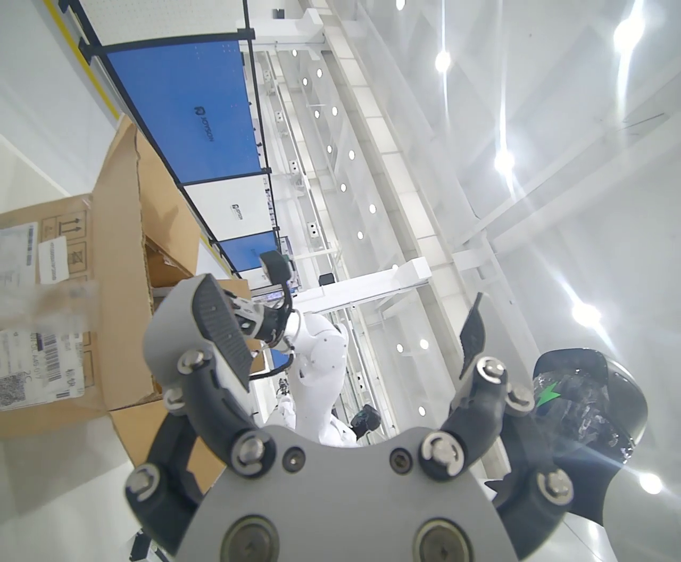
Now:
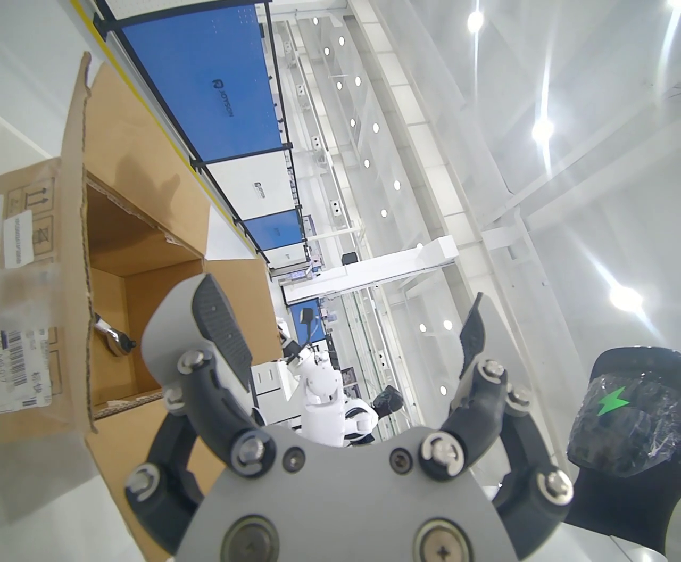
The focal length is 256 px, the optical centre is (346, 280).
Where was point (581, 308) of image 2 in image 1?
[546, 324]
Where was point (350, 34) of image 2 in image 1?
[328, 67]
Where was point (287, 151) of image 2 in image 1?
[266, 175]
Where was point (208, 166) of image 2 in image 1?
[186, 187]
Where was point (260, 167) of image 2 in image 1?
[238, 190]
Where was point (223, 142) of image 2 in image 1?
[203, 165]
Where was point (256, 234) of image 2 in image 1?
[232, 255]
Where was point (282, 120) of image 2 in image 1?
[261, 144]
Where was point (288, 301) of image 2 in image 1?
hidden
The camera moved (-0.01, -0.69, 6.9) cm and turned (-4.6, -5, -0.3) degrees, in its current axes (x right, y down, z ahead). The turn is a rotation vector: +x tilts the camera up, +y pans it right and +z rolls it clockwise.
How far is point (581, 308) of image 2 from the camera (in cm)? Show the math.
Match in image 1: (546, 324)
Lens distortion: too large to triangulate
Depth ≈ 386.3 cm
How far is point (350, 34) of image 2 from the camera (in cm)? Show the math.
Match in image 1: (328, 67)
Lens distortion: too large to triangulate
Depth ≈ 644.2 cm
